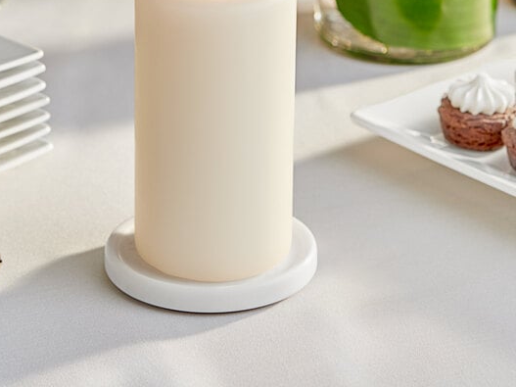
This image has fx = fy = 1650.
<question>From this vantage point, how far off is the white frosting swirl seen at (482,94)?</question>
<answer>The white frosting swirl seen at (482,94) sits about 91.4 cm away.</answer>
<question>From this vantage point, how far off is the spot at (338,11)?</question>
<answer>The spot at (338,11) sits about 108.4 cm away.</answer>
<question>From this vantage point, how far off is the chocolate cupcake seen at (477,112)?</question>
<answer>The chocolate cupcake seen at (477,112) sits about 90.5 cm away.</answer>
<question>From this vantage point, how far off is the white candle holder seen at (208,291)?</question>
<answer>The white candle holder seen at (208,291) sits about 78.3 cm away.</answer>
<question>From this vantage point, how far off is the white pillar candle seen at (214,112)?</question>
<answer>The white pillar candle seen at (214,112) sits about 75.7 cm away.</answer>
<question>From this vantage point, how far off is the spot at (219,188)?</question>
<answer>The spot at (219,188) sits about 77.0 cm away.</answer>
